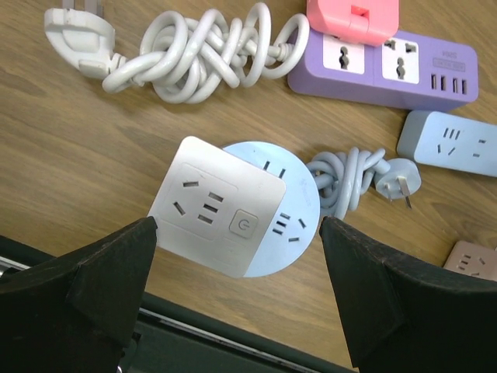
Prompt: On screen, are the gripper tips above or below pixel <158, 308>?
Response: In the picture, the gripper tips are above pixel <158, 308>.

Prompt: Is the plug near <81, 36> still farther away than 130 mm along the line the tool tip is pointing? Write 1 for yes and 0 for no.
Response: 0

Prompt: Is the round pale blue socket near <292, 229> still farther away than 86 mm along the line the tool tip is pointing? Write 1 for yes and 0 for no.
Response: 0

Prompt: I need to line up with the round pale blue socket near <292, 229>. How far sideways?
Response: 1.4 in to the right, more or less.

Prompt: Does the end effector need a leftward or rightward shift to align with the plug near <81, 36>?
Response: Easy: left.

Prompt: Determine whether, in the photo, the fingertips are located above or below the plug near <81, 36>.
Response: The fingertips appear below the plug near <81, 36> in the photo.

